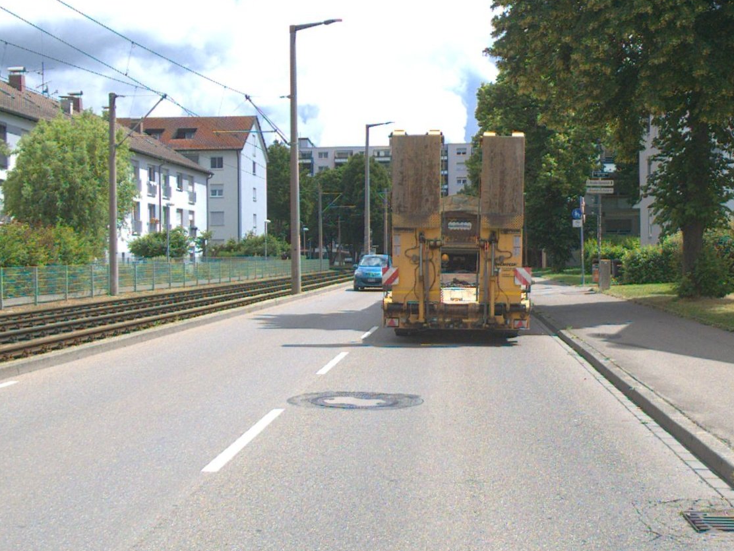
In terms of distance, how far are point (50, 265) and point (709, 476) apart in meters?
35.3

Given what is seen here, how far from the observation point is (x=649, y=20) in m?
23.2

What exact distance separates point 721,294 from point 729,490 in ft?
67.5

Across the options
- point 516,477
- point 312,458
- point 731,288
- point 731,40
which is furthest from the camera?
point 731,288

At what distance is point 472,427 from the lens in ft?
31.4

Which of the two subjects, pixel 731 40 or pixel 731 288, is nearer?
pixel 731 40

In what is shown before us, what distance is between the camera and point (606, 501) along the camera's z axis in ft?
22.0

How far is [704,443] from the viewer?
27.2ft

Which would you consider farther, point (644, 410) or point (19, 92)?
point (19, 92)

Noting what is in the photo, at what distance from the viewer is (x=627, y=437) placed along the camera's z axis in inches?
351

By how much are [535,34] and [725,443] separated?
59.0 ft

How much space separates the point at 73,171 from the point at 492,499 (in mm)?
45241

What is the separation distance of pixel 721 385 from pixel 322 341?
865cm

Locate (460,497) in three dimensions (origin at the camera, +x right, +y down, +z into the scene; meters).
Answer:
(0.61, 1.37, 6.89)

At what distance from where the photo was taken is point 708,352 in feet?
48.5

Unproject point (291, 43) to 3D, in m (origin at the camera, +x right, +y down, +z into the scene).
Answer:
(-2.78, -8.23, 39.71)

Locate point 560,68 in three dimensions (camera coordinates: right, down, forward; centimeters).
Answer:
(506, -518, 2757)

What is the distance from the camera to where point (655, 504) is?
21.6 feet

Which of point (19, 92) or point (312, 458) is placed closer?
point (312, 458)

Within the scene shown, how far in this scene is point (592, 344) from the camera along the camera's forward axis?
16.8 metres

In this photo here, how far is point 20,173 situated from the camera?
4905 cm

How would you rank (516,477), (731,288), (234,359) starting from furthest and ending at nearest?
(731,288) > (234,359) > (516,477)

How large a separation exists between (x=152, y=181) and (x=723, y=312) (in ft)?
202
